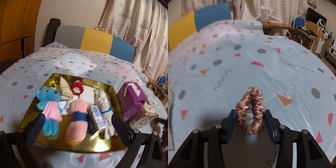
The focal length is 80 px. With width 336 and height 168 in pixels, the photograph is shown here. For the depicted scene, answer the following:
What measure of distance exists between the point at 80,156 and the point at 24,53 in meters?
1.398

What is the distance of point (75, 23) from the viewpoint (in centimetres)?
98.1

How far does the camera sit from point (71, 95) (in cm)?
26.2

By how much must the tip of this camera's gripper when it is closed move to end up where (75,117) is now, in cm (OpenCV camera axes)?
(-1.1, 4.7, 7.4)

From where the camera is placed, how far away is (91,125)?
7.83 inches

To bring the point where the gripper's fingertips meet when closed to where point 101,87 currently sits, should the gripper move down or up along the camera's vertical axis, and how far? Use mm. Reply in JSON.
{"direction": "up", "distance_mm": 31}

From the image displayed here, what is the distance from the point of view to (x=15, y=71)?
365mm

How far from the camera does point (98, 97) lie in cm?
30.6

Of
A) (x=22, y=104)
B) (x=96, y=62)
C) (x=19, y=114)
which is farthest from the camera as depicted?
(x=96, y=62)

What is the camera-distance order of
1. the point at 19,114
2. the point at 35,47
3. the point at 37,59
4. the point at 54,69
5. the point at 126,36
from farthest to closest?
the point at 35,47, the point at 126,36, the point at 37,59, the point at 54,69, the point at 19,114

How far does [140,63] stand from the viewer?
3.624ft

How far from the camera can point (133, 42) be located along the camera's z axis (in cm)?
94.9

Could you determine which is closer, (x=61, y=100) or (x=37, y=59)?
(x=61, y=100)

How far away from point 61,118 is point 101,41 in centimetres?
101.4

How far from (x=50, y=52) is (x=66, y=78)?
0.520 m

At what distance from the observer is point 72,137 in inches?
6.27

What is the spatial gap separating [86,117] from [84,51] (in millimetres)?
870

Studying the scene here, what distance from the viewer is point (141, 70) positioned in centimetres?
108.3

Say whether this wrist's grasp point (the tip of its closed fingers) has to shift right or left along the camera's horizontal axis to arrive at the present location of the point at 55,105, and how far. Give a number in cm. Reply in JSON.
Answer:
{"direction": "left", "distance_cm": 7.3}

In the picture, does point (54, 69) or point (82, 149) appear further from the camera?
point (54, 69)

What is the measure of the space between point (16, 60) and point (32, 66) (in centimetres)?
30.1

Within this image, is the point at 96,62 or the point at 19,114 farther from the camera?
the point at 96,62

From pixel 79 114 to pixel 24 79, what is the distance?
334mm

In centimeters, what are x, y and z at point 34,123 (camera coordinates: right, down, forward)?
(-5.7, 4.5, 7.0)

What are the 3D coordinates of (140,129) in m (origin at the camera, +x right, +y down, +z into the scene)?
(0.267, 0.200, 0.249)

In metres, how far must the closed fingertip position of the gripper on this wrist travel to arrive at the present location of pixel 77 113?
0.092

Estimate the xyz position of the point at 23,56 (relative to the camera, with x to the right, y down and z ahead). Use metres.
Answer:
(-0.950, -0.475, 0.950)
